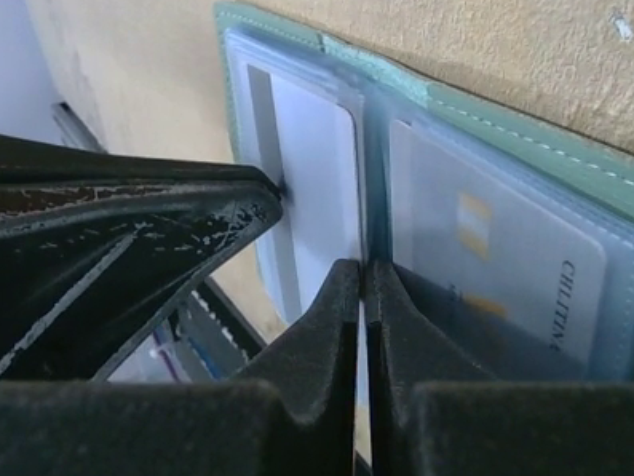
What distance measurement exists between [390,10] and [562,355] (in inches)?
2.84

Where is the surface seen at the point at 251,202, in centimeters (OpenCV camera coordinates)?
(-1.7, -0.9, 16.3)

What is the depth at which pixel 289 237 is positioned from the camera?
181 mm

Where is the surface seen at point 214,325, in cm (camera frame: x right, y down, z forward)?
(-6.0, 5.1, 38.0)

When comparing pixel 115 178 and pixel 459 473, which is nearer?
pixel 459 473

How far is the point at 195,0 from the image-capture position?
215 millimetres

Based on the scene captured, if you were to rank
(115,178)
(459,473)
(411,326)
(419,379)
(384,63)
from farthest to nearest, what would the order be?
(115,178), (384,63), (411,326), (419,379), (459,473)

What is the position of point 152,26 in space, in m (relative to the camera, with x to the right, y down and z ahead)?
(-0.071, -0.092, 0.272)

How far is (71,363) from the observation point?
17.0 centimetres

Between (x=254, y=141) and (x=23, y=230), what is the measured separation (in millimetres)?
64

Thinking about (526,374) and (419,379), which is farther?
(526,374)

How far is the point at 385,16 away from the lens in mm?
123

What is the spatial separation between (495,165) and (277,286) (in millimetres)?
114

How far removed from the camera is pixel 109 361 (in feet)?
0.56

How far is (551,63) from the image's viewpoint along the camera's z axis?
0.09m

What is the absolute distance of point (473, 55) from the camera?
0.344 ft

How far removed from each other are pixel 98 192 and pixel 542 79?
103mm

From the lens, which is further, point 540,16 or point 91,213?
point 91,213

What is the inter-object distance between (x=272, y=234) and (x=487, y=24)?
106 millimetres

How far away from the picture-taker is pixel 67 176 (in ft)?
0.50

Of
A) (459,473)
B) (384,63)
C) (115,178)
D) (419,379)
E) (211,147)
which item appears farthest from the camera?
(211,147)

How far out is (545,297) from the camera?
10.0 cm

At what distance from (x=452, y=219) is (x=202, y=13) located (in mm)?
139
